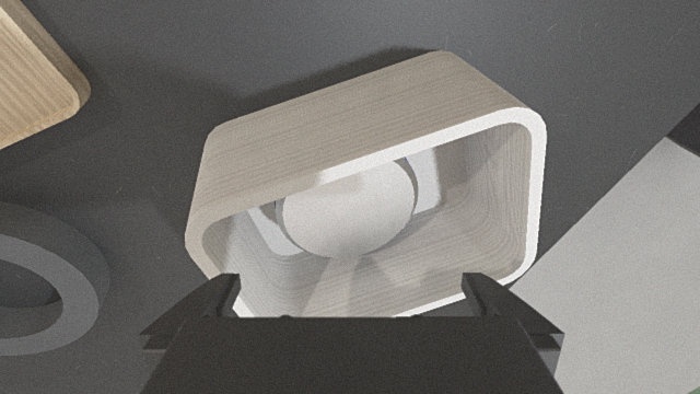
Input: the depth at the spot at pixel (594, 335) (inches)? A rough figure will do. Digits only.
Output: 88
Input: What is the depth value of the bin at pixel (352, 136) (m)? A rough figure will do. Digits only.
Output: 0.16
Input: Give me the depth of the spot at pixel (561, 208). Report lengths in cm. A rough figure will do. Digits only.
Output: 31
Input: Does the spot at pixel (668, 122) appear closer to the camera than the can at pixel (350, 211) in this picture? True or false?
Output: false
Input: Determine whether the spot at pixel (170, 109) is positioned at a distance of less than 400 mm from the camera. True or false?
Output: true
